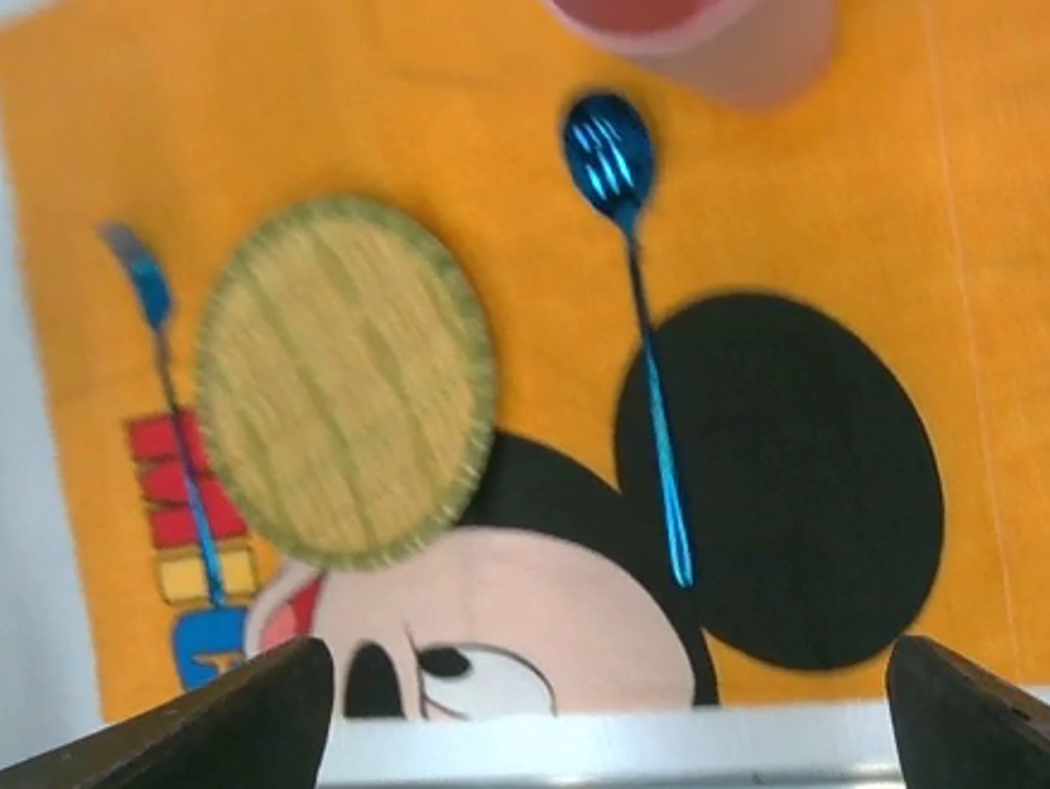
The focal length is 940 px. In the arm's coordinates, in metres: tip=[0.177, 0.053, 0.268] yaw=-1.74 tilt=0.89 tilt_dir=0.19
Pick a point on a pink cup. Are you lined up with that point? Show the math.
Pink cup: pixel (729, 15)
Spot straight below the gripper: (863, 537)
Offset right in the picture ≈ -0.017 m
Offset up in the picture ≈ 0.152 m
Picture right, in the arm's axes = (cos(yaw), sin(yaw)) = (cos(-1.74), sin(-1.74)) = (-0.168, -0.986)
Picture up, in the arm's axes = (-sin(yaw), cos(yaw)) = (0.986, -0.168)
Move = offset right × picture right + offset up × picture up = -0.017 × (-0.168, -0.986) + 0.152 × (0.986, -0.168) = (0.153, -0.009) m
New position = tip + move = (0.177, 0.053) + (0.153, -0.009) = (0.330, 0.044) m
Length of the move = √(0.153² + (-0.009)²) = 0.153 m
Lined up (within 0.02 m)? 0.153 ≥ 0.02, so no
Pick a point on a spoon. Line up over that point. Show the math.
Spoon: pixel (607, 142)
Spot straight below the gripper: (863, 537)
Offset right in the picture ≈ -0.102 m
Offset up in the picture ≈ 0.161 m
Picture right, in the arm's axes = (cos(yaw), sin(yaw)) = (cos(-1.74), sin(-1.74)) = (-0.168, -0.986)
Picture up, in the arm's axes = (-sin(yaw), cos(yaw)) = (0.986, -0.168)
Move = offset right × picture right + offset up × picture up = -0.102 × (-0.168, -0.986) + 0.161 × (0.986, -0.168) = (0.176, 0.074) m
New position = tip + move = (0.177, 0.053) + (0.176, 0.074) = (0.353, 0.127) m
Length of the move = √(0.176² + 0.074²) = 0.191 m
Lined up already (within 0.02 m)? 0.191 ≥ 0.02, so no
